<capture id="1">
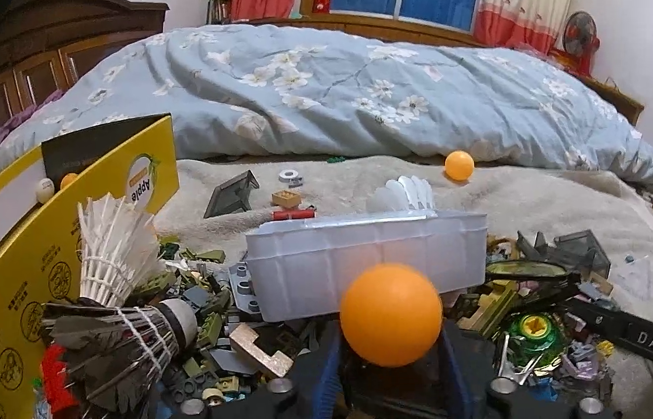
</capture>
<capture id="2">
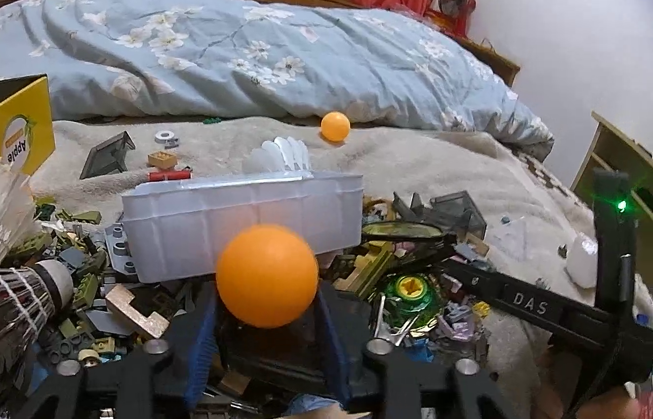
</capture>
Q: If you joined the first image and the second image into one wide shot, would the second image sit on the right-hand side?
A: yes
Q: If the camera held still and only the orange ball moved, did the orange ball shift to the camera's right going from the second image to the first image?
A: yes
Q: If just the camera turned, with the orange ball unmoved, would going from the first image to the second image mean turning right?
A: yes
